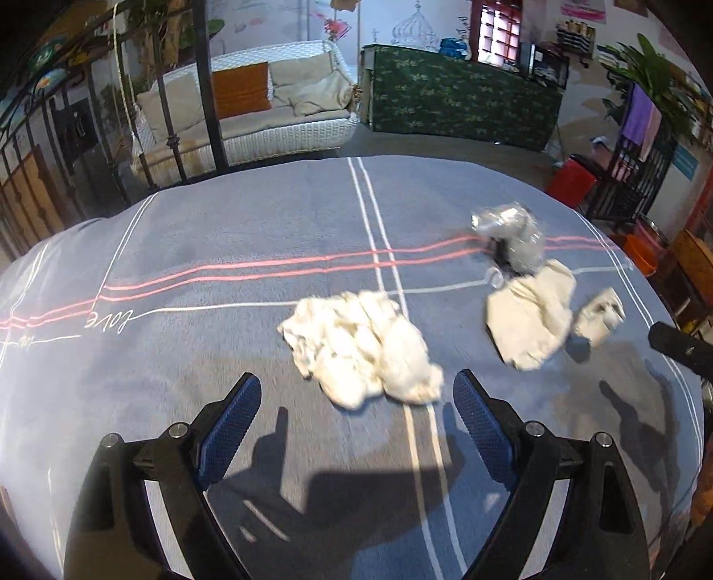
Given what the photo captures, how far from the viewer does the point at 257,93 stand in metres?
1.11

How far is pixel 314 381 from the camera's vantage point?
0.495 ft

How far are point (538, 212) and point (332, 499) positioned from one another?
1.171 ft

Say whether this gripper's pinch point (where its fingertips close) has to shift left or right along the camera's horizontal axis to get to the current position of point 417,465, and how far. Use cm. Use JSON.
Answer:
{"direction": "right", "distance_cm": 3.1}

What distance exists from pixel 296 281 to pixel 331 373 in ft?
0.28

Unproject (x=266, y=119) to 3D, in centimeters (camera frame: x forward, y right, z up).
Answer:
(101.2, -42.6, 83.3)

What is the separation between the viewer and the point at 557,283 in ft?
0.58

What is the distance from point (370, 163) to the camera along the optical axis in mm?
326

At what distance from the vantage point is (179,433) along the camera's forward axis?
63 mm

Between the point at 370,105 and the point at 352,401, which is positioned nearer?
the point at 352,401

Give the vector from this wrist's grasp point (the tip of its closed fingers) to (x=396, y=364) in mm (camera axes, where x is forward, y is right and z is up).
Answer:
(5, 20, 2)

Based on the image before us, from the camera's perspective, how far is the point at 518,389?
5.77 inches

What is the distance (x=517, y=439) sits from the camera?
2.54 inches

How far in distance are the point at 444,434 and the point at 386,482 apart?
0.04 metres

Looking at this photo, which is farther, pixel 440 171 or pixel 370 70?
pixel 370 70

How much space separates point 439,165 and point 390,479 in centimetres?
36.2

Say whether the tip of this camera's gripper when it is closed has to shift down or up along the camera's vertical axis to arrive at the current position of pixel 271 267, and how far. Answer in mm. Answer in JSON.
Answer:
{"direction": "up", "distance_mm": 60}

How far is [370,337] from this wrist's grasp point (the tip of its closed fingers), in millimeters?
22

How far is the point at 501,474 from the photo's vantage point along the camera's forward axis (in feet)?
0.20

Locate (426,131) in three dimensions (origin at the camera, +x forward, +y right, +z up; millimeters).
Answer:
(1817, 539, 1332)

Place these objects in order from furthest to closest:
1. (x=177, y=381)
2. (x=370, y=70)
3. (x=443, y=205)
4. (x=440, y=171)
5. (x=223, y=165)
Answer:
1. (x=370, y=70)
2. (x=223, y=165)
3. (x=440, y=171)
4. (x=443, y=205)
5. (x=177, y=381)

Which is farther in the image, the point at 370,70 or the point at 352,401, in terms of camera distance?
the point at 370,70

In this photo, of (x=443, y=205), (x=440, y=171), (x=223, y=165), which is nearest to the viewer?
(x=443, y=205)

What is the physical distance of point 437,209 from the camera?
26.1cm

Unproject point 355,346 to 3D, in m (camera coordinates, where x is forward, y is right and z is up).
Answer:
(0.147, -0.001, -0.025)

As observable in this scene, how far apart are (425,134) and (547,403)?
2235mm

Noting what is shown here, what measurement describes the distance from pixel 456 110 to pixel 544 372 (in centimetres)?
228.0
